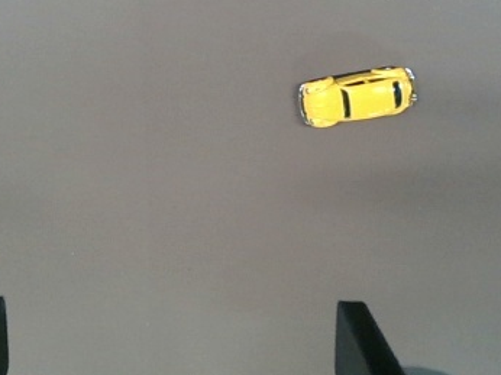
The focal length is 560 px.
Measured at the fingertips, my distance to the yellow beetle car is 407 millimetres.
